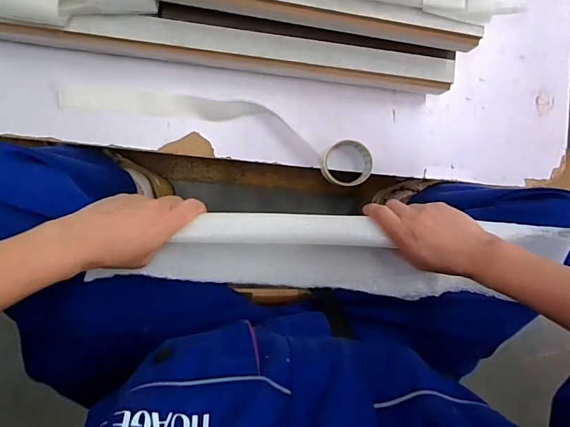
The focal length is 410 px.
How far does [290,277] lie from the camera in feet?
1.621

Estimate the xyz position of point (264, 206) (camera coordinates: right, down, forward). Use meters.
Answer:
(-0.042, -0.020, 0.921)

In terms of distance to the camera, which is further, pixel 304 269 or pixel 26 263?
pixel 304 269

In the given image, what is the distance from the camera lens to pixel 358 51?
64.5cm

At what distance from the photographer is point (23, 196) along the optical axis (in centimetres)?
46.5

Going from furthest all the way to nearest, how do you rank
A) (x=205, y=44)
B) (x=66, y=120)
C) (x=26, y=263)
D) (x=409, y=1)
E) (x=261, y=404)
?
1. (x=66, y=120)
2. (x=205, y=44)
3. (x=409, y=1)
4. (x=26, y=263)
5. (x=261, y=404)

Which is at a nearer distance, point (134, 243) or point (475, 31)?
point (134, 243)

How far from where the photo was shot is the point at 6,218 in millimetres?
462

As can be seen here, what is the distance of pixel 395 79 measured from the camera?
0.698 meters

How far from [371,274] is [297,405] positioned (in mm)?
226

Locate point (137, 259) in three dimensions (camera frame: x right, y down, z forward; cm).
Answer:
(-14.4, 4.3, 42.6)

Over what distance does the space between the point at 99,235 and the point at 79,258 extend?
26 mm

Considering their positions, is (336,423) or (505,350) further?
(505,350)

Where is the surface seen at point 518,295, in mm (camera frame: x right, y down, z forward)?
(233, 80, 408)

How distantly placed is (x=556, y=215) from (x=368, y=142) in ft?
1.126

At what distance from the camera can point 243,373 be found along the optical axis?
0.302m

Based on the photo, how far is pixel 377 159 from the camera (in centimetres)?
74.7

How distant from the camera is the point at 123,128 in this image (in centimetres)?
72.4

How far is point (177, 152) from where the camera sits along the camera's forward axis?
728mm

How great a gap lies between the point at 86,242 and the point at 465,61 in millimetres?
707

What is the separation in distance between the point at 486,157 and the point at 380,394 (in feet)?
1.984

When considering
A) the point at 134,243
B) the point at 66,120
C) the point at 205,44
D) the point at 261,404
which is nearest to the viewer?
the point at 261,404

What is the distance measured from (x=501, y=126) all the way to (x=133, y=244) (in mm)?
694
